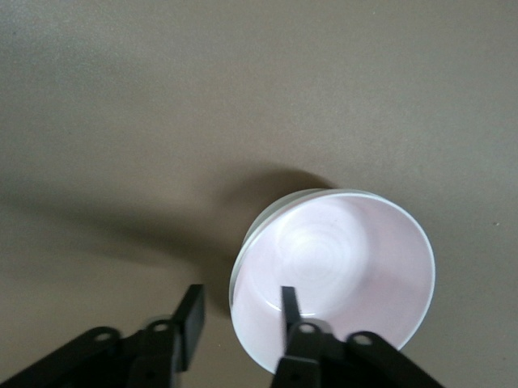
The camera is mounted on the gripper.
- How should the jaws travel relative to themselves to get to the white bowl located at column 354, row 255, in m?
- 0.069 m right, 0.023 m up and 0.036 m forward from the fingertips.
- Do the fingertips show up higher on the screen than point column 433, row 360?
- Yes.
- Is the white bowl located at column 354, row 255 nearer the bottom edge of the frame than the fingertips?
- No.
